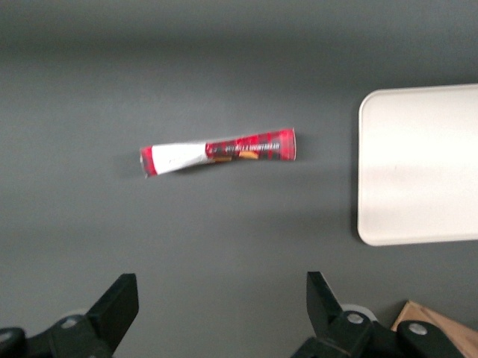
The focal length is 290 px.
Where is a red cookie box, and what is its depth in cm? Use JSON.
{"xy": [219, 151], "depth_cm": 38.3}
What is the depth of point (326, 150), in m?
0.492
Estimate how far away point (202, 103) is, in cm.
47.8
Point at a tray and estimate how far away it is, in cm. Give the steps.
Location: (418, 164)
Opposite edges: (417, 88), (417, 243)
Span in pixels = 243 - 88 = 155 px
Physical span: about 27.1 cm
Depth = focal length * physical span / span in pixels = 290 * 27.1 / 155 = 50.7 cm
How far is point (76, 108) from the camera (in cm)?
48.0
